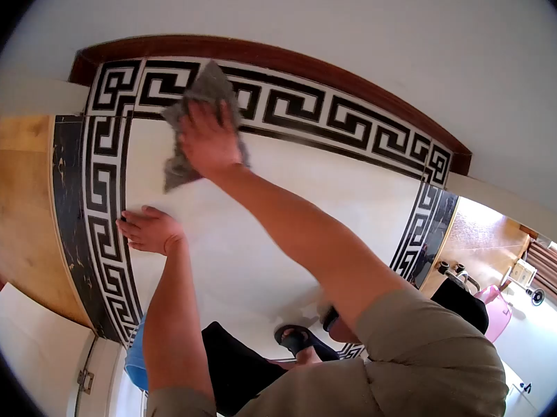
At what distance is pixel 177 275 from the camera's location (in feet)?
1.071

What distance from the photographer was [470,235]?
759mm

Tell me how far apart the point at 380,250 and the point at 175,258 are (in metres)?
0.623

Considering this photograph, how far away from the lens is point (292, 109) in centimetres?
40.4

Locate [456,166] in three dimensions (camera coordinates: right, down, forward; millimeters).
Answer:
(613, -141, 537)

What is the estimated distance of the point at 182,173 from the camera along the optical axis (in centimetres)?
40.7

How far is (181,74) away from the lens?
1.083 ft

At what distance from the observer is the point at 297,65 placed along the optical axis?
345 millimetres

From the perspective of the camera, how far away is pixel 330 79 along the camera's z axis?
1.232 feet

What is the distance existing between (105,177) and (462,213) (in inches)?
48.32

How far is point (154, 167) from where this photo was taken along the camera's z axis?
0.381 meters

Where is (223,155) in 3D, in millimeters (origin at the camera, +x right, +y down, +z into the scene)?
(-98, -92, 359)

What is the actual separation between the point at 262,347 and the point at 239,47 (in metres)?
0.852

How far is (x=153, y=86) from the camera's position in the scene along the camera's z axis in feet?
1.065

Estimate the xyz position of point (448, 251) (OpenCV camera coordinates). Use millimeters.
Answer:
(794, 214, 756)
